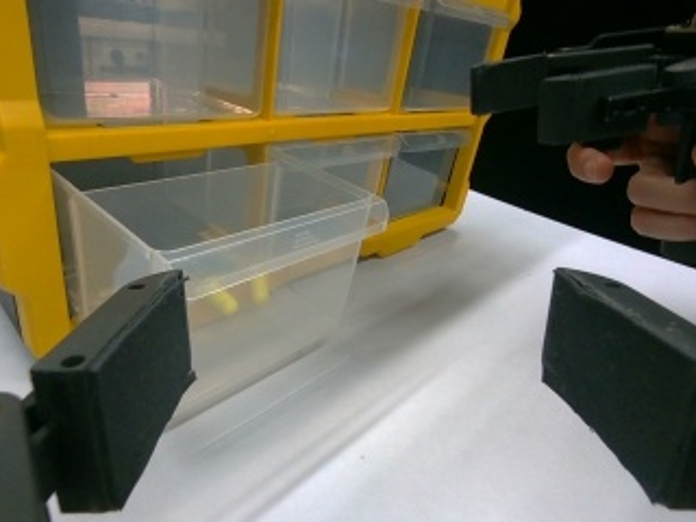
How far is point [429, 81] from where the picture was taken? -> 36.8 centimetres.
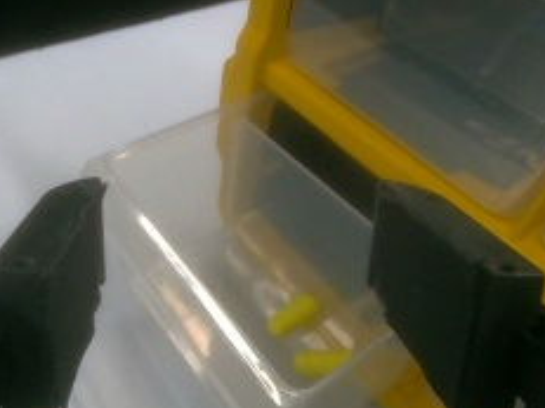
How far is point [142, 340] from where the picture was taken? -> 25.4 centimetres.
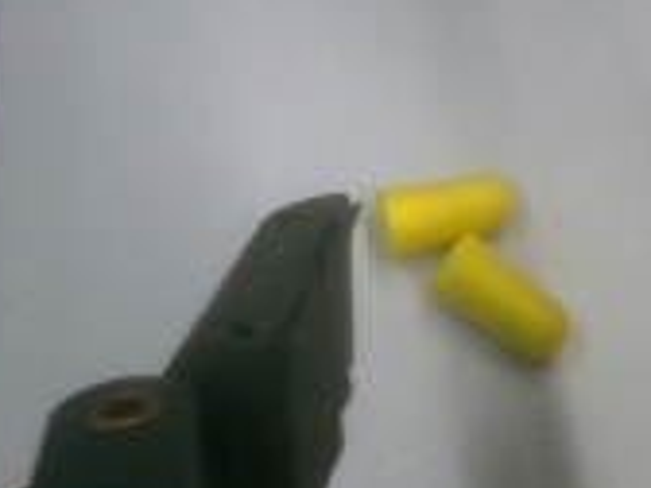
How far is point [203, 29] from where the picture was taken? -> 17.6 centimetres.
